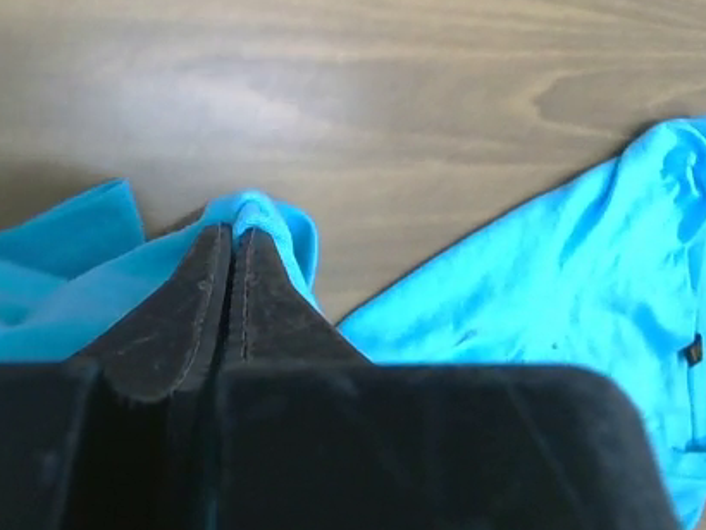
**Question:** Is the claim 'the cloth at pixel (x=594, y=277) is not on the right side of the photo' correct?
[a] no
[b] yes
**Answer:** [a]

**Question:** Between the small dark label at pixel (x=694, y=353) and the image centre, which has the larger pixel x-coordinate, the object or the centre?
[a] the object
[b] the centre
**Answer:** [a]

